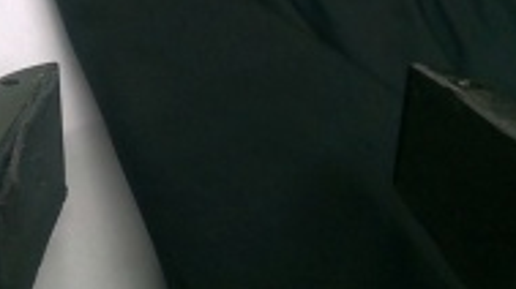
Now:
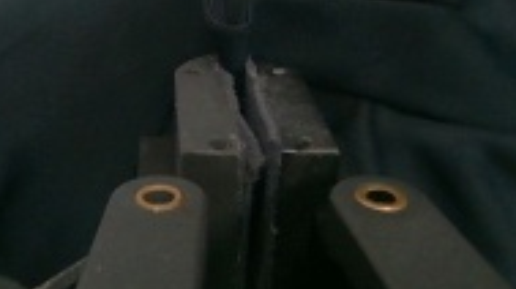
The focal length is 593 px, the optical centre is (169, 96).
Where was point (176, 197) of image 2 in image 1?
on the gripper
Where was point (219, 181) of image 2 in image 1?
on the gripper
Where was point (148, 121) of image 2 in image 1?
moved
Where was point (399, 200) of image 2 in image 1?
on the gripper
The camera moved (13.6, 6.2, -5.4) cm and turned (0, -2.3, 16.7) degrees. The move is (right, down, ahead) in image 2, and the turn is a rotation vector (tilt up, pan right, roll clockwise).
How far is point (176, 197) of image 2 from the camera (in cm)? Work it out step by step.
Match in image 1: it moves with the camera, so can't triangulate
Depth: about 7.4 cm
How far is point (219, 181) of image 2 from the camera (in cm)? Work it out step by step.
Match in image 1: it moves with the camera, so can't triangulate
Depth: about 8.1 cm
